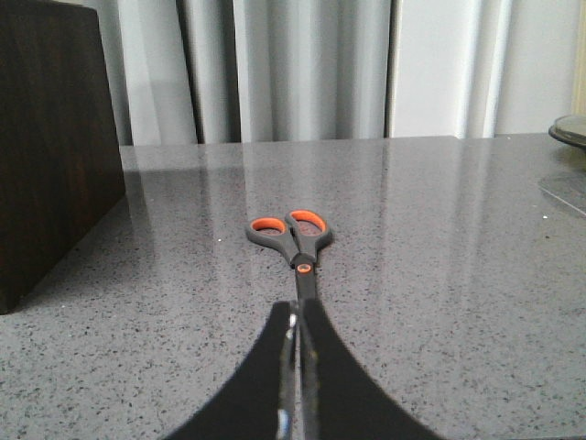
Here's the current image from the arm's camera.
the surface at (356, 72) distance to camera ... 30.1 inches.
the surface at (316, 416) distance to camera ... 2.6 inches.
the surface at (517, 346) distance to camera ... 10.9 inches.
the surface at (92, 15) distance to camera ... 18.2 inches.
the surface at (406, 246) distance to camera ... 16.1 inches.
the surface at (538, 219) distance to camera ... 18.0 inches.
